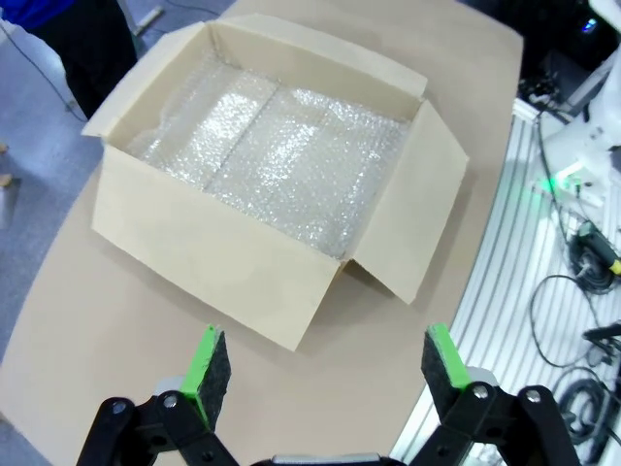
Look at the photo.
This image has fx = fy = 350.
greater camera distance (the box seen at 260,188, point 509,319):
Point 509,319.
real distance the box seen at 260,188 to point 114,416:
421 mm.
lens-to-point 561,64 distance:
1643 mm.
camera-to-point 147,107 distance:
454 mm.
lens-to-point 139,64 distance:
470 mm.
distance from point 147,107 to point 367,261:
380 mm.
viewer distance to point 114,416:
84 mm.
